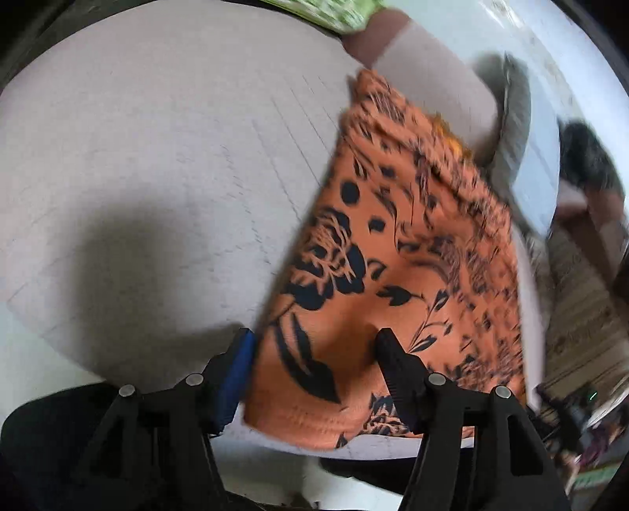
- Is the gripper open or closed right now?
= The gripper is open, with its fingers spread apart.
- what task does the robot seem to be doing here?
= Folding or handling a cloth
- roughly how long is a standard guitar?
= About 1 metre
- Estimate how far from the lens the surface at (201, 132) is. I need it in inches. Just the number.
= 5.4
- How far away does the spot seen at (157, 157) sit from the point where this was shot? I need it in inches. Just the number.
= 4.6
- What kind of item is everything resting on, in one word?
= Cushion
